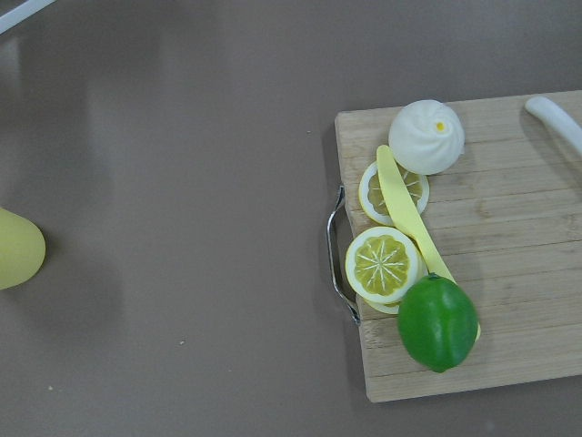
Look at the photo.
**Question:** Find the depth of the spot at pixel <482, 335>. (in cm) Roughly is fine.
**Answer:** 35

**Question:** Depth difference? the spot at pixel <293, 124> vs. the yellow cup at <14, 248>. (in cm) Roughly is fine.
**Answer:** 6

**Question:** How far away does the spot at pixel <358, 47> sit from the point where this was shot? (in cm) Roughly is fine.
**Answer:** 38

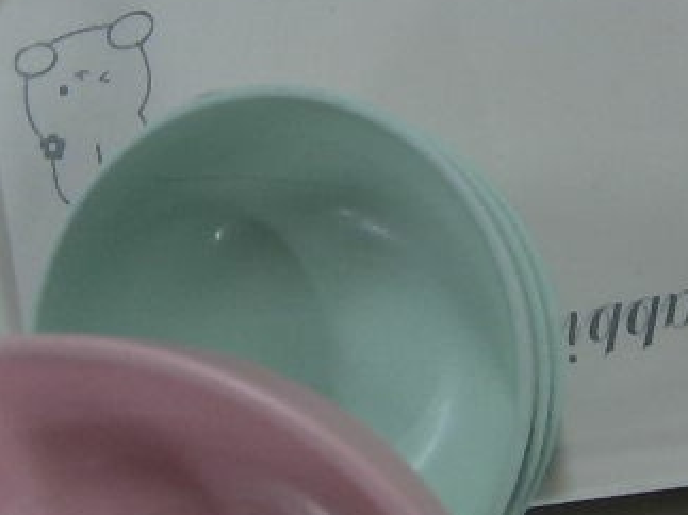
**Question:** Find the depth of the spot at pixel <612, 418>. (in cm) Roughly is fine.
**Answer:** 29

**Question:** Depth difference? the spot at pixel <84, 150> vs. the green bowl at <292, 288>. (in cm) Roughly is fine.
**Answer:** 6

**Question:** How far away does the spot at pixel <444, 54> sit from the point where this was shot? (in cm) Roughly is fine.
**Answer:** 31

